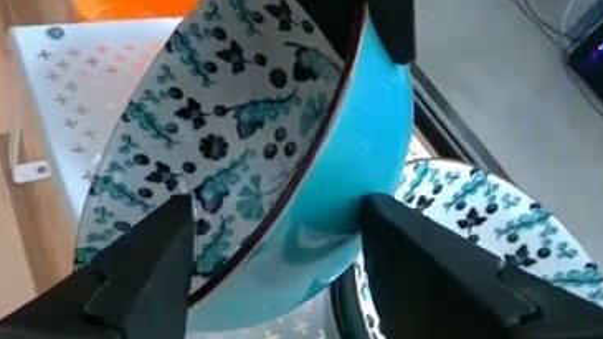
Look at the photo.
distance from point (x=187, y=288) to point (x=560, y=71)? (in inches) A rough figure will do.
Estimated: 118 inches.
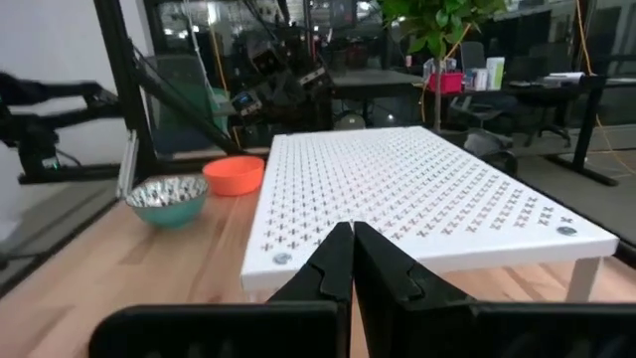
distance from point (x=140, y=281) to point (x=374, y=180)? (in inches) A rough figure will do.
Estimated: 12 inches.
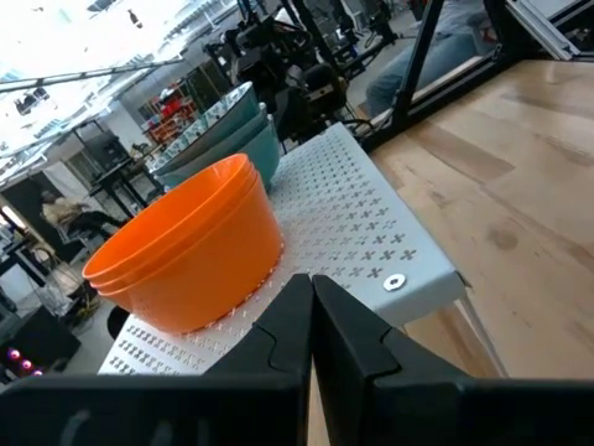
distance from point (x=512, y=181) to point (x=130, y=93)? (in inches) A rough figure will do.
Estimated: 206 inches.
